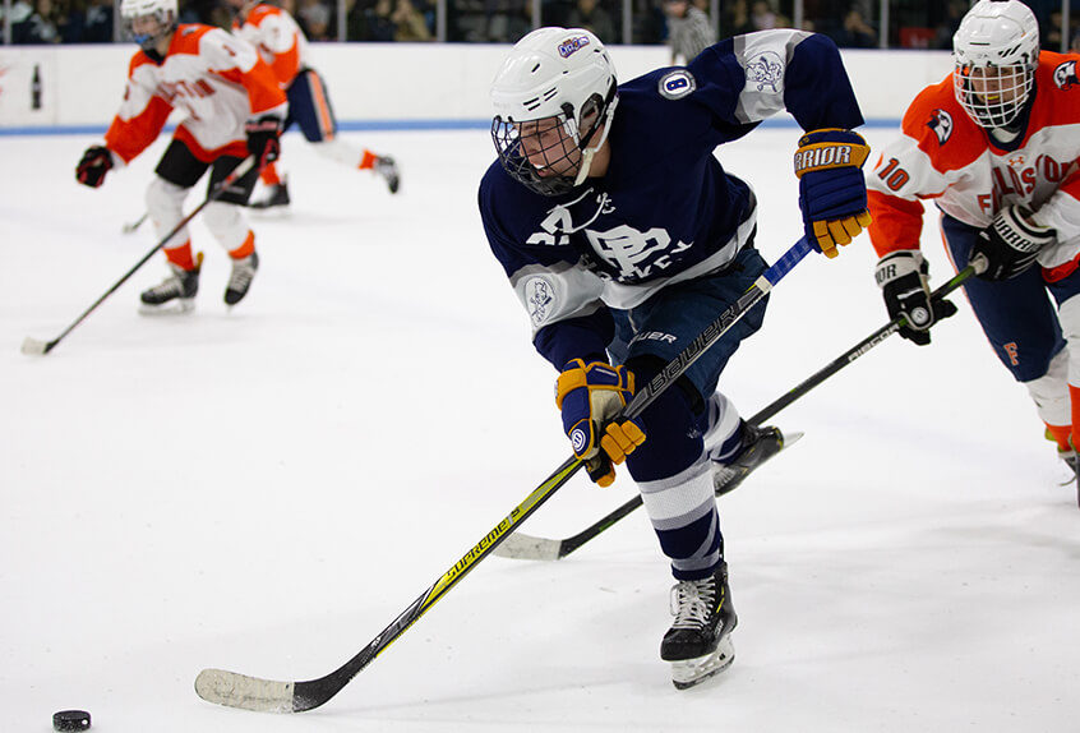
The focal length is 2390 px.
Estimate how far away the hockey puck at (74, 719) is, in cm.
339.3
